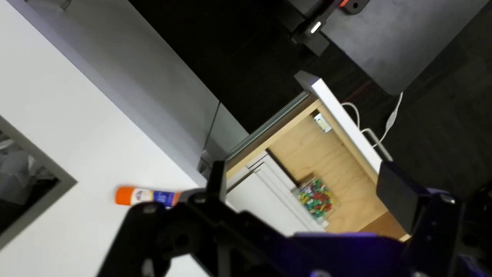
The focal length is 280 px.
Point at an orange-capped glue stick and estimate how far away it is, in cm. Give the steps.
Location: (132, 195)
Edge pixels: (116, 195), (178, 198)
Size in the image = sqrt((178 - 116)**2 + (198 - 195)**2) = 62 px
Actual size ~ 9.3 cm
Depth = focal length * actual size / size in the image = 280 * 9.3 / 62 = 42.0 cm
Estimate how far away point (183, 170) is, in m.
0.44
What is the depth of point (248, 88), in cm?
123.3
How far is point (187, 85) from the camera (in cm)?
95.4
